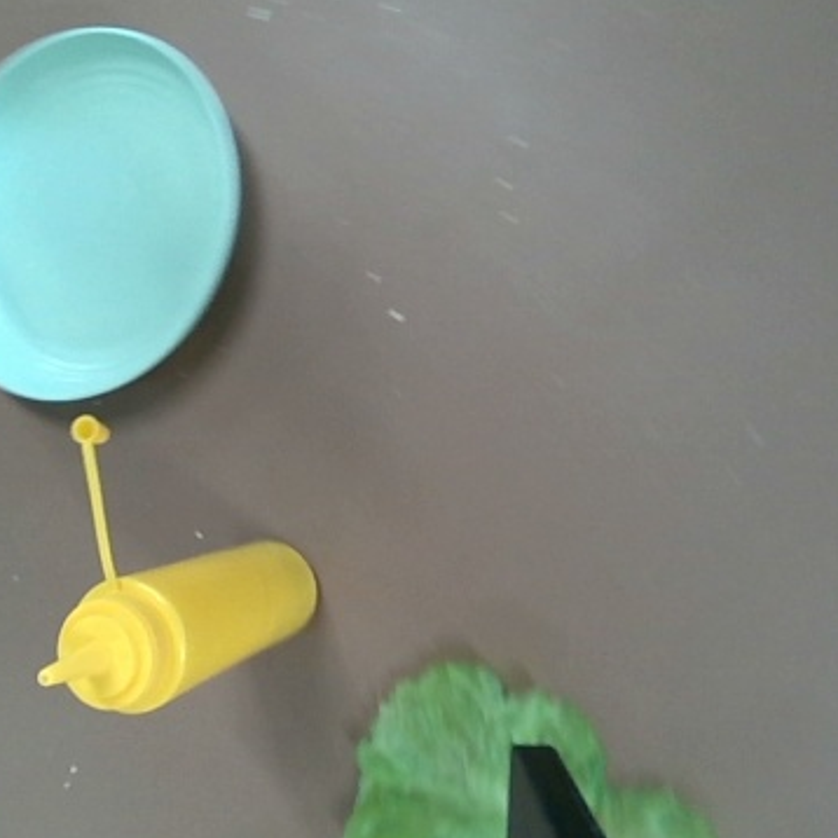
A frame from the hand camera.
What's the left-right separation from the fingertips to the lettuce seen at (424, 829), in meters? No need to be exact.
0.06 right

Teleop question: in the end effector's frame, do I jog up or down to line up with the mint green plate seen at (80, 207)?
up

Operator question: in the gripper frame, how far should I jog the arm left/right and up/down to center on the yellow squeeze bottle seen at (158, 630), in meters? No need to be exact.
0.04 left, then 0.02 down

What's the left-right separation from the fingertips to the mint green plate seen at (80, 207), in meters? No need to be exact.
0.11 left

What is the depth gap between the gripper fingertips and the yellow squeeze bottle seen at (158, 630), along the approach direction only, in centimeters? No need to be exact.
14

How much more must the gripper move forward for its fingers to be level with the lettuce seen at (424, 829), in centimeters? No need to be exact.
21

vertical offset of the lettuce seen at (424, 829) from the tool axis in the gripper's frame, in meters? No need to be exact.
0.14 down

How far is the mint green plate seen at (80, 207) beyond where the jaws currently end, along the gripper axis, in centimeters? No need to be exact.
36

